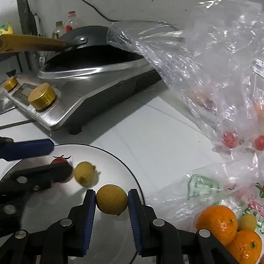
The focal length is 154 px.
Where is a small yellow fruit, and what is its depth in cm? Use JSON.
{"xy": [84, 173], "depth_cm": 16.6}
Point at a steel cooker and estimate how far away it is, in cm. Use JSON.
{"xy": [88, 90], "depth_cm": 19.5}
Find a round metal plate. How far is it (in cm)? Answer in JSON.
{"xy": [113, 252], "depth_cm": 11.9}
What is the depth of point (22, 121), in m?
0.32
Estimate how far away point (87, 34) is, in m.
0.31
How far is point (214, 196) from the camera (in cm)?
13.9
